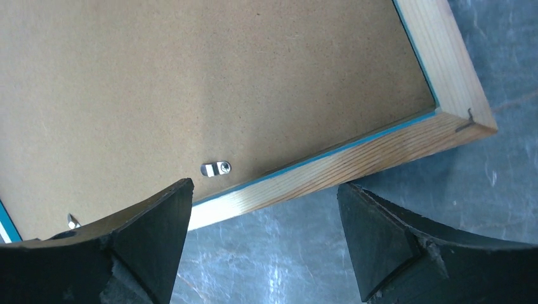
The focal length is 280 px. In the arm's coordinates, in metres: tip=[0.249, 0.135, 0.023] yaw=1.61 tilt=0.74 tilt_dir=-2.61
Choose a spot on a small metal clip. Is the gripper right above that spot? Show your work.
Small metal clip: at (219, 168)
Going straight down, the gripper lands at: (267, 181)
Gap right in the picture ≈ -0.035 m
Gap up in the picture ≈ 0.002 m
Picture right, in the arm's axes = (cos(yaw), sin(yaw)) = (cos(1.61), sin(1.61)) = (-0.039, 0.999)
Picture up, in the arm's axes = (-sin(yaw), cos(yaw)) = (-0.999, -0.039)
Move = gap right * picture right + gap up * picture up = -0.035 * (-0.039, 0.999) + 0.002 * (-0.999, -0.039) = (-0.001, -0.035) m
New position = tip + move = (0.249, 0.135) + (-0.001, -0.035) = (0.248, 0.100) m
Distance to move = sqrt((-0.001)^2 + (-0.035)^2) = 0.035 m
Lined up (within 0.02 m)? 0.035 >= 0.02, so no
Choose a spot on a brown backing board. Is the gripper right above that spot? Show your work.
Brown backing board: at (157, 88)
Going straight down, the gripper lands at: (267, 181)
Gap right in the picture ≈ -0.079 m
Gap up in the picture ≈ 0.050 m
Picture right, in the arm's axes = (cos(yaw), sin(yaw)) = (cos(1.61), sin(1.61)) = (-0.039, 0.999)
Picture up, in the arm's axes = (-sin(yaw), cos(yaw)) = (-0.999, -0.039)
Move = gap right * picture right + gap up * picture up = -0.079 * (-0.039, 0.999) + 0.050 * (-0.999, -0.039) = (-0.047, -0.081) m
New position = tip + move = (0.249, 0.135) + (-0.047, -0.081) = (0.202, 0.054) m
Distance to move = sqrt((-0.047)^2 + (-0.081)^2) = 0.094 m
Lined up (within 0.02 m)? 0.094 >= 0.02, so no
